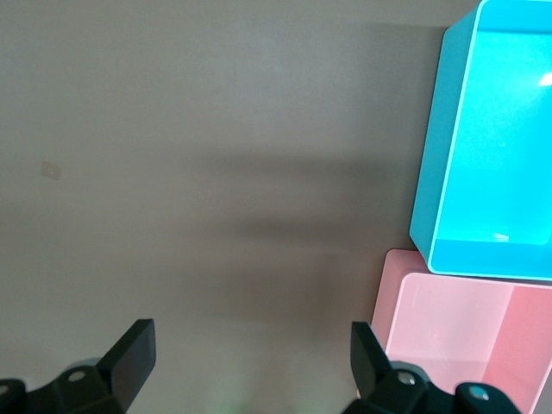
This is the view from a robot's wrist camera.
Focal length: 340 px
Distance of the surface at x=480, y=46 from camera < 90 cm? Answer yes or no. yes
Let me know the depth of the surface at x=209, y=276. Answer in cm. approximately 55.2 cm
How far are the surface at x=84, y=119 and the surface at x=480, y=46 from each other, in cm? approximately 56.3 cm
